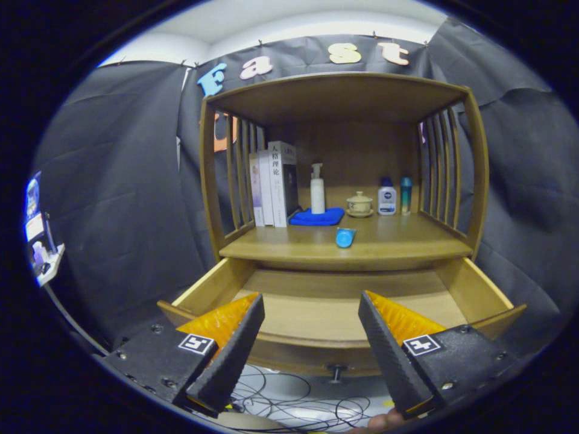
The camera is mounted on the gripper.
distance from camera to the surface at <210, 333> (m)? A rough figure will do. 0.08 meters
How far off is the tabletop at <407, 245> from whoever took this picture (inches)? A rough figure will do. 13 inches
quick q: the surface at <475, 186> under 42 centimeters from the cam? Yes
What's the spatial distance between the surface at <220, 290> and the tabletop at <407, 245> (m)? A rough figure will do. 0.38 meters
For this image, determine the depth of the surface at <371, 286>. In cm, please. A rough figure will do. 37 centimeters
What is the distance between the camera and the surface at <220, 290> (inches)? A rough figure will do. 13 inches
